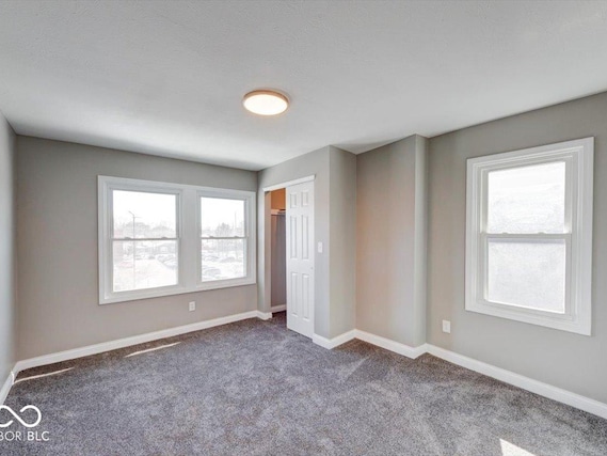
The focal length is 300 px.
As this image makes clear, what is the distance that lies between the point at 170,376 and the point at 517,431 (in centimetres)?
285

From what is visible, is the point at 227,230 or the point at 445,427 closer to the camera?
the point at 445,427

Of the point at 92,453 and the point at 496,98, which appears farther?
the point at 496,98

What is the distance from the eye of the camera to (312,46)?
5.48 feet

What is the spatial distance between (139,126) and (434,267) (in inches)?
131

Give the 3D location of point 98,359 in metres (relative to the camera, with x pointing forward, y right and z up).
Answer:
(3.27, -2.20, -1.41)

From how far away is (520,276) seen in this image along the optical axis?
2639mm

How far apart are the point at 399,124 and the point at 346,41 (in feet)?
4.68

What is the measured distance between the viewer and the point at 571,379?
232 centimetres

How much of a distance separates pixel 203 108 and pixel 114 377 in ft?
8.52

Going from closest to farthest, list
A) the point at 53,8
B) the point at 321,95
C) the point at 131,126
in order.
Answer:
the point at 53,8 → the point at 321,95 → the point at 131,126

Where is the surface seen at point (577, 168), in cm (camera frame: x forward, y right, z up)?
(230, 212, 46)

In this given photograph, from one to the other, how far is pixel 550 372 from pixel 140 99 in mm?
3917

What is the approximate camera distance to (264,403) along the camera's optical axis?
2403 millimetres

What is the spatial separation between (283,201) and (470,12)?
4.17m

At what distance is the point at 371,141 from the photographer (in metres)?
3.39

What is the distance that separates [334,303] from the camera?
360 centimetres

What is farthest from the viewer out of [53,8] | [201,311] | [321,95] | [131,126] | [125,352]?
[201,311]

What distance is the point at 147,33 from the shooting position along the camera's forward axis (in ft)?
5.11

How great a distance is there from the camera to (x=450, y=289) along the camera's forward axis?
3.09 m

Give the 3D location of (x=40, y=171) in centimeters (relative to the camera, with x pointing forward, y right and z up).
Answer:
(318, -276, 59)

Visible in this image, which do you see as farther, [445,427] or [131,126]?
[131,126]

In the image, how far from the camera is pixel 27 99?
2325mm
